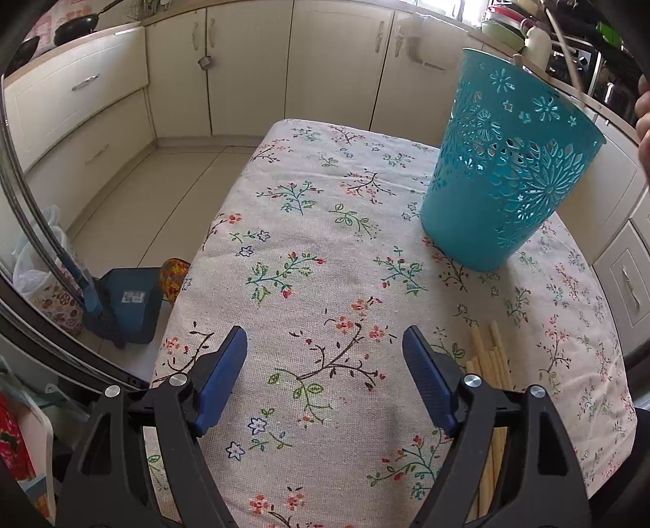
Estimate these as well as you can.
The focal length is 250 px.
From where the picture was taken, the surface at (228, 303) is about 142 mm away.
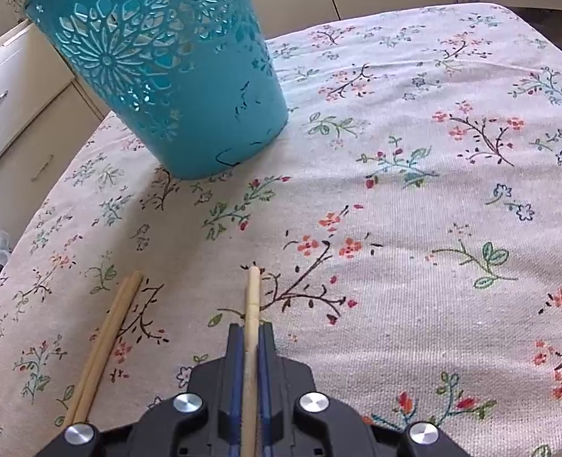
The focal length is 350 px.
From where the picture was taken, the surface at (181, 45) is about 153 mm away.
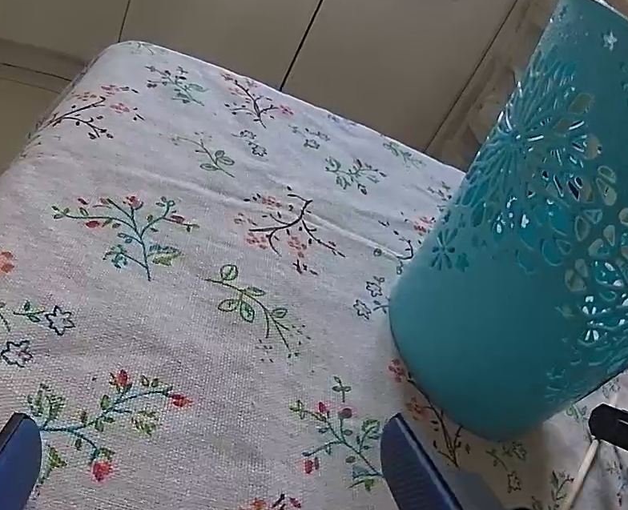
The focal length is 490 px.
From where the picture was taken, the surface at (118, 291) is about 157 mm away.
